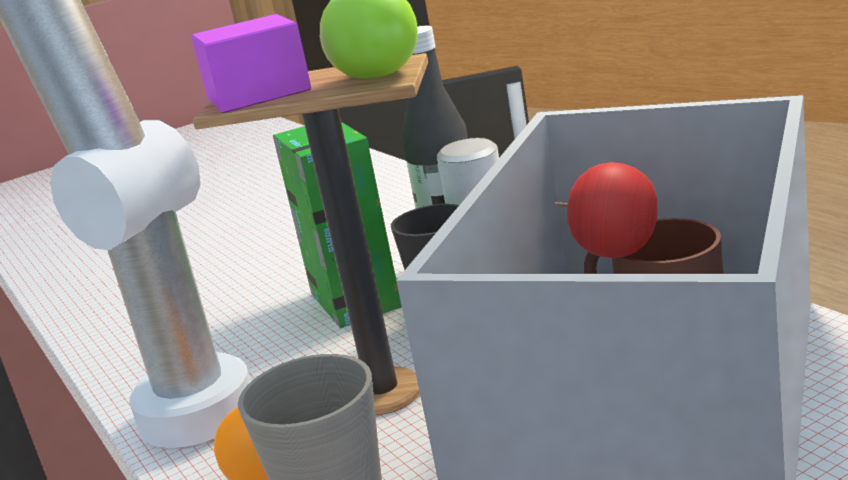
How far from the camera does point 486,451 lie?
0.597m

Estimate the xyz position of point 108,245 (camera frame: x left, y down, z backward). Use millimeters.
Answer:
(220, 4, -712)

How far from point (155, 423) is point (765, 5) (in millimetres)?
3600

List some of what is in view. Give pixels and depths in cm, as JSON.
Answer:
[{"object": "block", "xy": [251, 62], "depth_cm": 66.2}]

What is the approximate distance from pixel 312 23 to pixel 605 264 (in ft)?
6.391

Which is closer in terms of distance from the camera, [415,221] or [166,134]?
[166,134]

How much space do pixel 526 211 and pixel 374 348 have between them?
153mm

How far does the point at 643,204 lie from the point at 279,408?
276 millimetres

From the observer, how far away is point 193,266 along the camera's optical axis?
1.112 m

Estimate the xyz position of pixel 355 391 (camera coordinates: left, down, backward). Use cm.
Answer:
(4.2, 9.3, -62.8)

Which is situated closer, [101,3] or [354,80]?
[354,80]

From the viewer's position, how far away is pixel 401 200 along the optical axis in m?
1.188

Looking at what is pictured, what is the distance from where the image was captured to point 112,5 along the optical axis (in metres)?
1.602

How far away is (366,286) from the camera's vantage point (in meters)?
0.744

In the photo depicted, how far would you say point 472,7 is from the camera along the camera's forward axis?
4.782m

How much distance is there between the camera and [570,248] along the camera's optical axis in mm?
851

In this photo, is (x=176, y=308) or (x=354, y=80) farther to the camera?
(x=176, y=308)

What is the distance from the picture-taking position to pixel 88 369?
924 millimetres
